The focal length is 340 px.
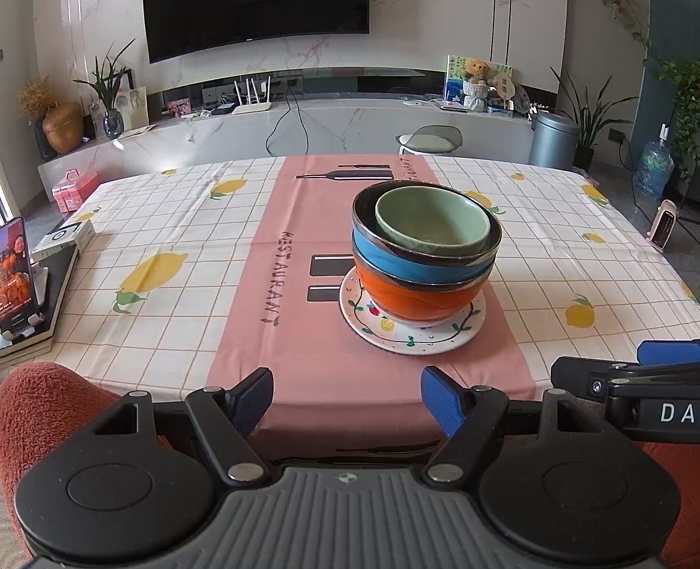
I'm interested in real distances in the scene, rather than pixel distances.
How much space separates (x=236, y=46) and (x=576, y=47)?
199.3cm

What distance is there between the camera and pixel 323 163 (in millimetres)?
647

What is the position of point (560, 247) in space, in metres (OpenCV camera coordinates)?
(0.319, -0.058, 0.442)

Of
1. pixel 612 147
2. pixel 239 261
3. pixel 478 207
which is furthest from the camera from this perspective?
pixel 612 147

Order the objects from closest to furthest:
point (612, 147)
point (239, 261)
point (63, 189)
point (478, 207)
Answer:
point (478, 207) < point (239, 261) < point (63, 189) < point (612, 147)

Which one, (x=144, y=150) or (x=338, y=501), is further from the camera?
(x=144, y=150)

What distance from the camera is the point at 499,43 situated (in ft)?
4.591

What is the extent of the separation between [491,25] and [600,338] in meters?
1.864

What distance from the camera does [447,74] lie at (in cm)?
154.4

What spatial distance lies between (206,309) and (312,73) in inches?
67.01

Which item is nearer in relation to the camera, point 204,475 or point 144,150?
point 204,475

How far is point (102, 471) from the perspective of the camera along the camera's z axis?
0.047m

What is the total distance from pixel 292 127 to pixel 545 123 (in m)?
1.264

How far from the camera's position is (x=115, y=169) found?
159.7cm

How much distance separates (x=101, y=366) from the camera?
283mm

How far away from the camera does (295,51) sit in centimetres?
148.3

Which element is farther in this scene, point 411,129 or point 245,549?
point 411,129

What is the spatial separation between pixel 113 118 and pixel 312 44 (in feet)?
4.067

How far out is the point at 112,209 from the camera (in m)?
0.549

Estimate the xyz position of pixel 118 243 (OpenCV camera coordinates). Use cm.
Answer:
(-37.2, -6.8, 45.2)

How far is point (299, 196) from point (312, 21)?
1.384m

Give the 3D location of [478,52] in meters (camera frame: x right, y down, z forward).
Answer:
(0.712, -1.282, 1.452)

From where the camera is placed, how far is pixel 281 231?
1.499 ft
